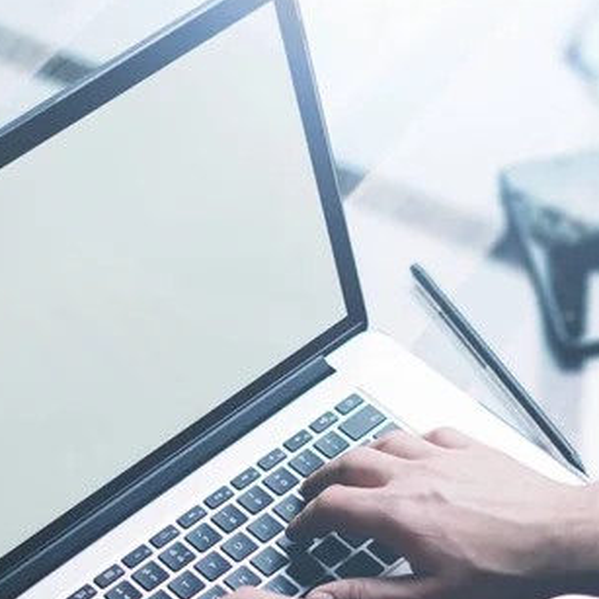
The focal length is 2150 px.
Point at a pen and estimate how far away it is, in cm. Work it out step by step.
Position in the image: (496, 367)
Edges: (412, 266), (586, 473)
Size in pixels = √((586 − 412)² + (473 − 266)²) = 270 px
Real size ≈ 16.7 cm
Distance = focal length × real size ÷ size in pixels = 2150 × 16.7 ÷ 270 = 133.0 cm
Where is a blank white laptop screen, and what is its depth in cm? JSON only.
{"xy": [61, 317], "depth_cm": 116.1}
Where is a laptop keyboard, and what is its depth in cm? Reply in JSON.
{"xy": [182, 588], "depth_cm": 118.6}
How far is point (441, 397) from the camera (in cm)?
128.9
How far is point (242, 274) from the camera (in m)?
1.23
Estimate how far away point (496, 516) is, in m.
1.18
